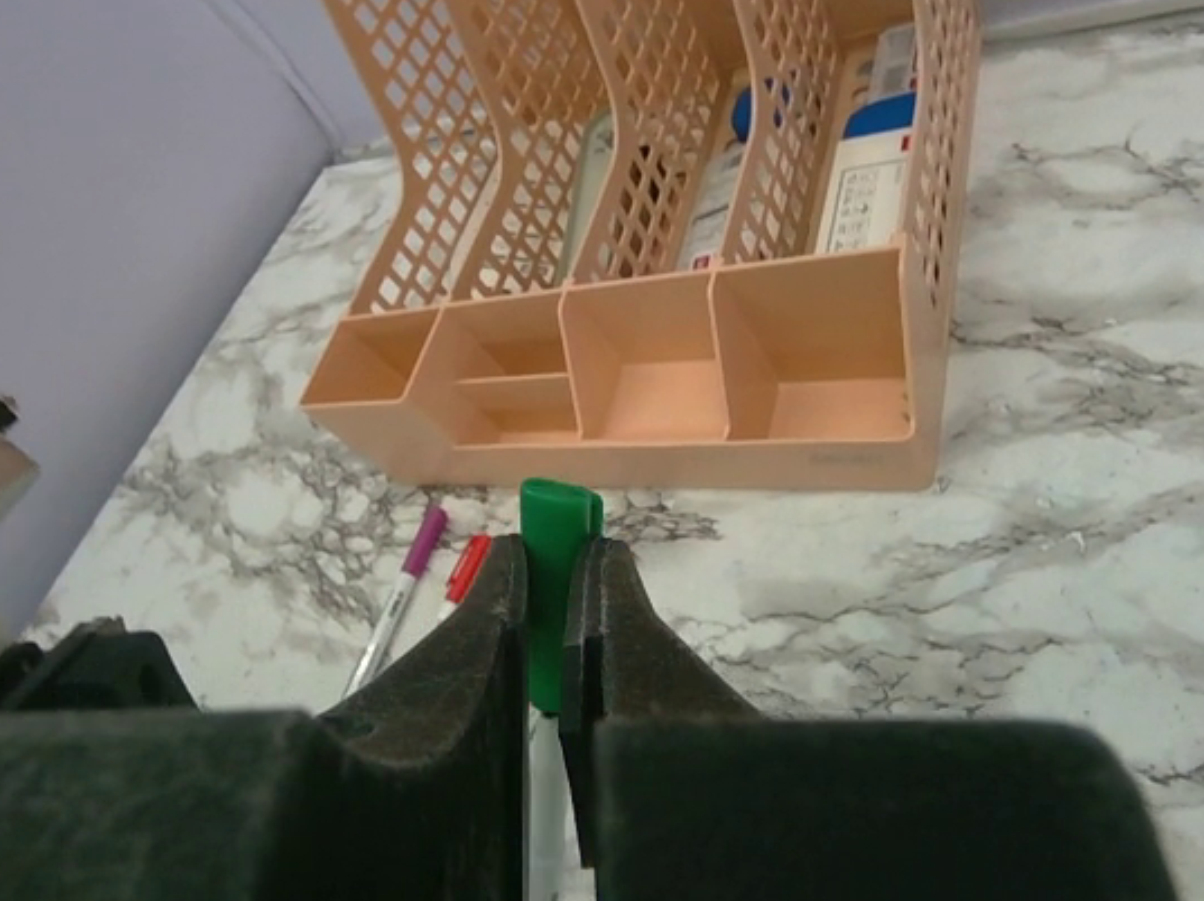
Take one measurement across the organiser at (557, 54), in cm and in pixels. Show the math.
Actual size ≈ 33.2 cm
Edges: (402, 196), (962, 196)
Size in the image = 962 − 402 = 560 px
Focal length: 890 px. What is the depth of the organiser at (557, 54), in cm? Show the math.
Distance from the camera = focal length × actual size / size in the image = 890 × 33.2 / 560 = 52.8 cm
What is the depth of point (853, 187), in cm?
44.5
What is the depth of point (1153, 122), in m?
0.432
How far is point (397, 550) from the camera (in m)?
0.521
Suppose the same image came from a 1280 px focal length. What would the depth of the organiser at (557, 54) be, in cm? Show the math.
Distance from the camera = focal length × actual size / size in the image = 1280 × 33.2 / 560 = 75.9 cm
